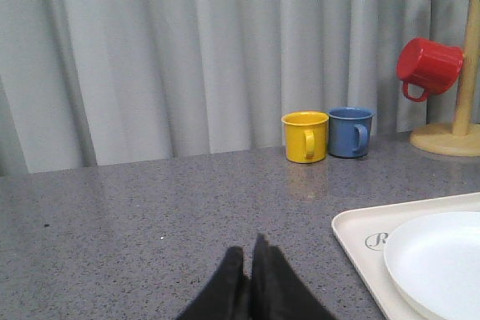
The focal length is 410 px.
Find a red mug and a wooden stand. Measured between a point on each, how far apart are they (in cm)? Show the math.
Red mug: at (429, 68), depth ≈ 61.4 cm
Wooden stand: at (465, 83), depth ≈ 65.9 cm
Offset in the image plane ≈ 7.7 cm
Depth offset = 65.9 - 61.4 = 4.5 cm
Straight-line distance = √(offset in the image plane² + depth offset²) = √(7.7² + 4.5²) = 8.9 cm
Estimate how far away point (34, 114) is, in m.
0.68
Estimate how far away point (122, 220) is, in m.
0.53
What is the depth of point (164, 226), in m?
0.51
